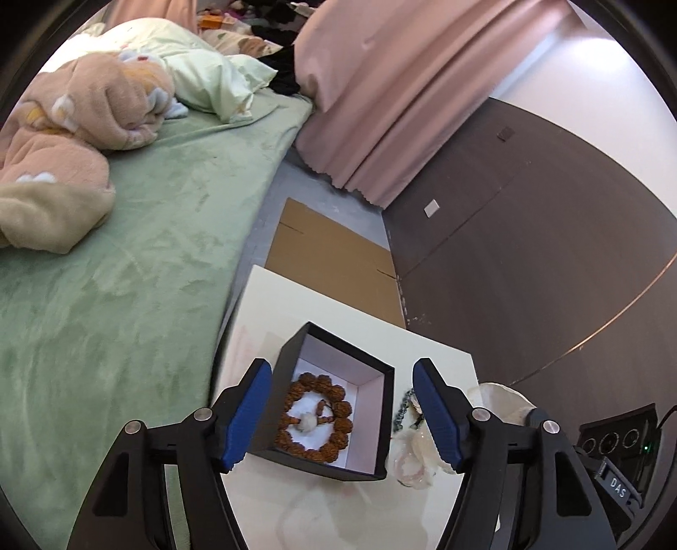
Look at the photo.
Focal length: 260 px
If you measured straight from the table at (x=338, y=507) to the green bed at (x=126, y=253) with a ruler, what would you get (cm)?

32.6 cm

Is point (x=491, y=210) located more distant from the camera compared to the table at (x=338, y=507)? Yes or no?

yes

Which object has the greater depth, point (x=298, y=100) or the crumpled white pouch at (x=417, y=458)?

point (x=298, y=100)

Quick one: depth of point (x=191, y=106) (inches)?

16.3 in

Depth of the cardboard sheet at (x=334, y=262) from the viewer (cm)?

114.4 cm

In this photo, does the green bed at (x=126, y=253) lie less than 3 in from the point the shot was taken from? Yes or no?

no

